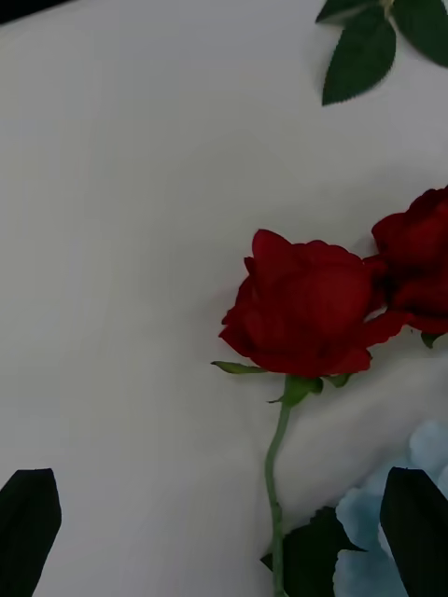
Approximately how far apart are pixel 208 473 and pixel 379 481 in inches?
3.76

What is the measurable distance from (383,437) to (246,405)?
0.274ft

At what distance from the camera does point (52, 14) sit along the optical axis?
24.4cm

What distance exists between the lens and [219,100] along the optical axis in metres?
0.24

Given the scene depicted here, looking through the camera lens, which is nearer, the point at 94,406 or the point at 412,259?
the point at 412,259

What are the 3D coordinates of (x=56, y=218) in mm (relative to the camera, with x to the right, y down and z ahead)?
(-102, -49, 224)

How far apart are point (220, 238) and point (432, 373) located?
15.5cm

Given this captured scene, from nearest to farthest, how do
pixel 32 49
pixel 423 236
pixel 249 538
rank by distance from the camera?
1. pixel 423 236
2. pixel 249 538
3. pixel 32 49

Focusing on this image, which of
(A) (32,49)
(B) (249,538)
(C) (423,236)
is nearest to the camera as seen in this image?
(C) (423,236)

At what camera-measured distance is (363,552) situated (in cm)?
17.9

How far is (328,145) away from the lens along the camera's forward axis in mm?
242

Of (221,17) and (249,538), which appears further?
(221,17)

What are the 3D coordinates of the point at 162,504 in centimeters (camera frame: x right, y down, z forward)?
(-3.3, 11.5, 20.3)

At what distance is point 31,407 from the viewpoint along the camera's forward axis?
8.12 inches

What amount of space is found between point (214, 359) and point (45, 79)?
21.2 cm

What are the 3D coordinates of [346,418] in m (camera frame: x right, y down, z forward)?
(0.074, 0.071, 0.216)

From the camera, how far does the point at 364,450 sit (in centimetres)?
21.4

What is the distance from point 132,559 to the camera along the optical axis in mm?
197

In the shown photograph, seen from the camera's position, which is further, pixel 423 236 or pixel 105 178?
pixel 105 178

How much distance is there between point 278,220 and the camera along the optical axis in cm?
23.2

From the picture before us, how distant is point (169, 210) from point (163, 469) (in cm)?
15.4

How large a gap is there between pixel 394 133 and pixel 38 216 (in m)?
0.24

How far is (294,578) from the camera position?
18.6 centimetres
